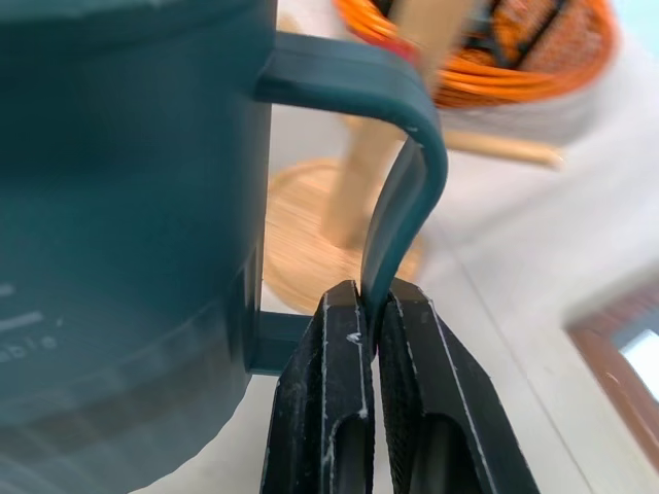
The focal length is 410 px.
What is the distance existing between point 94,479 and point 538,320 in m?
0.286

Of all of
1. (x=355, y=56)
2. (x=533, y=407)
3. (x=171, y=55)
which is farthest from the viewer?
(x=533, y=407)

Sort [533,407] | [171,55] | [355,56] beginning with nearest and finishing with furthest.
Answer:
[171,55], [355,56], [533,407]

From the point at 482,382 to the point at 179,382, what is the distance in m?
0.054

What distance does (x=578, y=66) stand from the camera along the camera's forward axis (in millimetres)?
309

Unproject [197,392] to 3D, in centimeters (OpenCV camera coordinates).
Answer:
(-2.6, 3.0, 8.4)

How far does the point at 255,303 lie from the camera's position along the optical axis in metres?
0.097

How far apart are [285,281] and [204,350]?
186 mm

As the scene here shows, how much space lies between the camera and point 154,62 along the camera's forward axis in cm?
4.2

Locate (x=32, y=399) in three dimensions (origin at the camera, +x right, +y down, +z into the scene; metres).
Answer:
(-0.045, 0.024, 0.063)

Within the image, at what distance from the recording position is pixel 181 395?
3.13 inches

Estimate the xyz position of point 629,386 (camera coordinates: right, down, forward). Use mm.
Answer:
(209, 96, 274)

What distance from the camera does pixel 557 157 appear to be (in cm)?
16.3

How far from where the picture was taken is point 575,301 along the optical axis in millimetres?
298

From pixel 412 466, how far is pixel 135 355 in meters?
0.048

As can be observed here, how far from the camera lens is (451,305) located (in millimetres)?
282

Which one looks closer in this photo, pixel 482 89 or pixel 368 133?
pixel 368 133

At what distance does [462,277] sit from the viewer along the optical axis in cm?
29.2

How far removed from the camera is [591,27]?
326 mm

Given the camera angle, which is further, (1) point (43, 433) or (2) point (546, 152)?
(2) point (546, 152)

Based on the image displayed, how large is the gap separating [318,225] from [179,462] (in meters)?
0.197

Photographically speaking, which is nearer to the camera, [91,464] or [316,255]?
[91,464]

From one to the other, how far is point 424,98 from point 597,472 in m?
0.296
